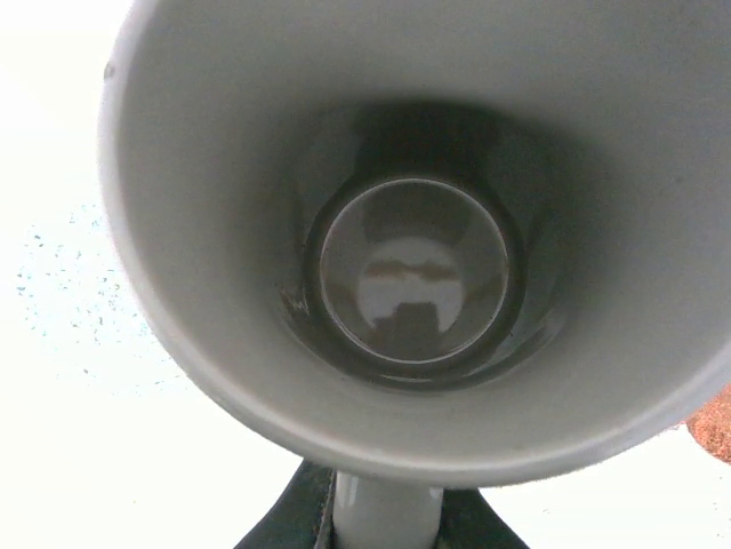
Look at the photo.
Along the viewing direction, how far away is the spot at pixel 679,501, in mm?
Approx. 161 mm
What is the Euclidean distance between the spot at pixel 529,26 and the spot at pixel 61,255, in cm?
Approx. 18.7 cm
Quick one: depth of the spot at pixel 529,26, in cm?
Approx. 6.9 cm
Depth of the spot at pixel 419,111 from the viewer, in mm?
Approx. 105 mm
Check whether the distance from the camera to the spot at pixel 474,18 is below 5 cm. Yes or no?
No
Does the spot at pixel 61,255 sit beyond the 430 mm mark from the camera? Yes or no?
No
